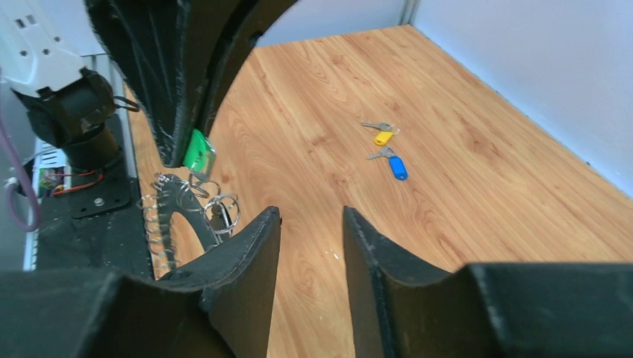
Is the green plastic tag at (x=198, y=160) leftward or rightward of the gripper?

left

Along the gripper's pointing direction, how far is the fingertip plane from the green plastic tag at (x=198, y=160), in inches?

roughly 1.0 in

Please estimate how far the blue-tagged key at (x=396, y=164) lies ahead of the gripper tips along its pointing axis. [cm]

roughly 26.5 cm

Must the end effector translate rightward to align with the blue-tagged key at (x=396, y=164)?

yes

